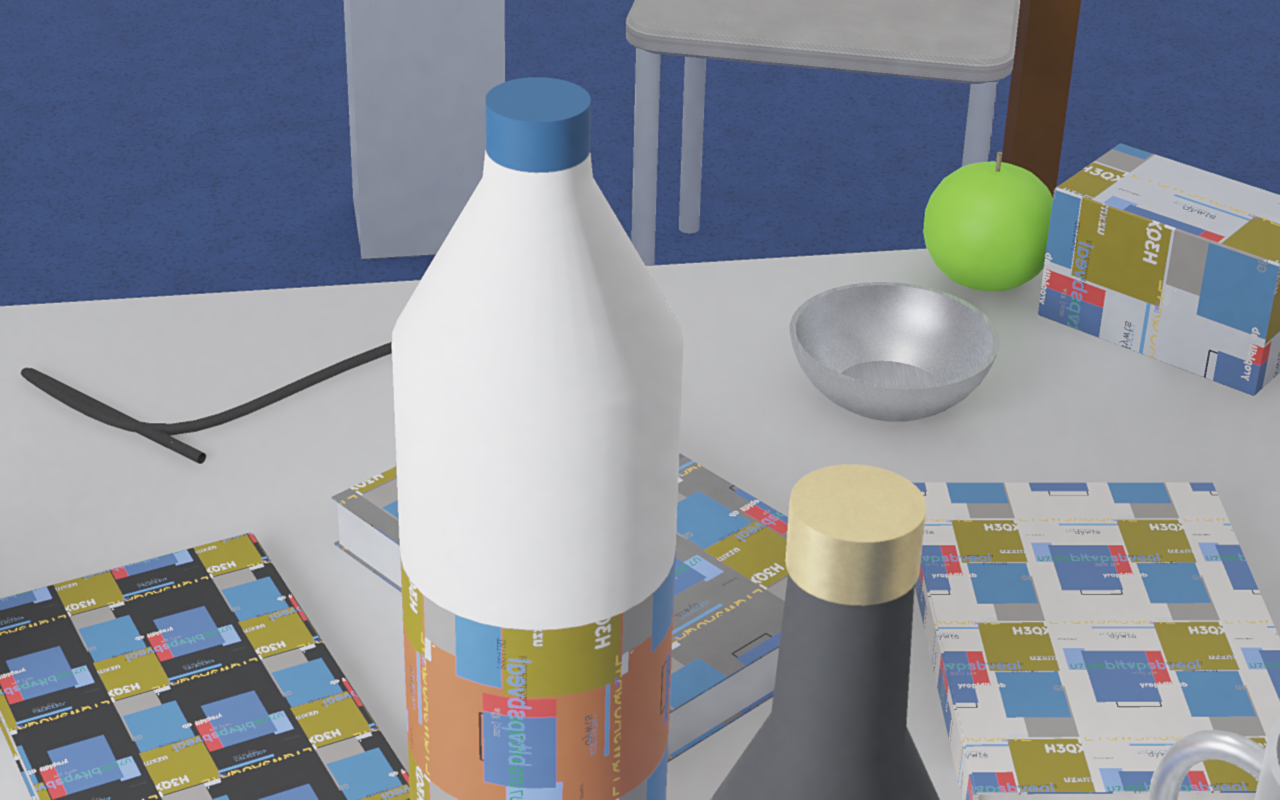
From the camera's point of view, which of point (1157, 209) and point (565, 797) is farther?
point (1157, 209)

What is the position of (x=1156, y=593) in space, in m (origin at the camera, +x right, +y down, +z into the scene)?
(0.213, 0.080, 0.958)

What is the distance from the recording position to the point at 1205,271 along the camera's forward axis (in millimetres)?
1112

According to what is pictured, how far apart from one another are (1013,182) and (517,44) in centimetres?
259.7

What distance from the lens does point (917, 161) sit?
133.10 inches

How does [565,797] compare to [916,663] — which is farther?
[916,663]

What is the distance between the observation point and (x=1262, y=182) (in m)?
3.349

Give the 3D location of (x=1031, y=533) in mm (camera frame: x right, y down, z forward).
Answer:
(167, 57, 992)

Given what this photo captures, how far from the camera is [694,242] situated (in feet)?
10.355

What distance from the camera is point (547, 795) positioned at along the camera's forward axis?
0.743 metres

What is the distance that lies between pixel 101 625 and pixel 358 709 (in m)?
0.118

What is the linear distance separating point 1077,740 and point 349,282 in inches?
88.54

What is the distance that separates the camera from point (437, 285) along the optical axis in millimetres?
680

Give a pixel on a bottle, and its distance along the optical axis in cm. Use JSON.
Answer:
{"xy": [537, 481], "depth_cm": 67.8}

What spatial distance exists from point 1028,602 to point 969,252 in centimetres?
27.1

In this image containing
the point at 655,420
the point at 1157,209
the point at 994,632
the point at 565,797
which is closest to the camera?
the point at 655,420

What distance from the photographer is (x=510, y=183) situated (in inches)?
25.98

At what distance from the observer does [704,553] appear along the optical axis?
0.962m
